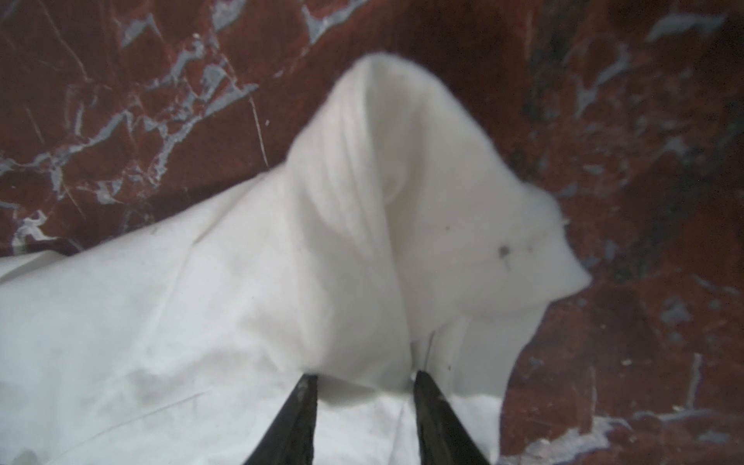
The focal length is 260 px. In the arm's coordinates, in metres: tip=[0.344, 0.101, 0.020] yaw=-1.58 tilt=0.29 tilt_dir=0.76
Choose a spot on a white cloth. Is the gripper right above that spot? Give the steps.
White cloth: pixel (202, 346)
Spot straight below the gripper: (365, 361)
Gap right in the picture: about -0.059 m
Gap up in the picture: about 0.010 m
Picture right, in the arm's axes = (cos(yaw), sin(yaw)) = (cos(-1.58), sin(-1.58)) = (-0.009, -1.000)
Picture up, in the arm's axes = (-sin(yaw), cos(yaw)) = (1.000, -0.009)
Move = gap right * picture right + gap up * picture up = -0.059 * (-0.009, -1.000) + 0.010 * (1.000, -0.009) = (0.011, 0.059) m
Goal = tip + move = (0.344, 0.101) + (0.011, 0.059) = (0.355, 0.160) m
Distance to move = sqrt(0.011^2 + 0.059^2) = 0.060 m
Lined up (within 0.02 m)? 0.060 >= 0.02, so no
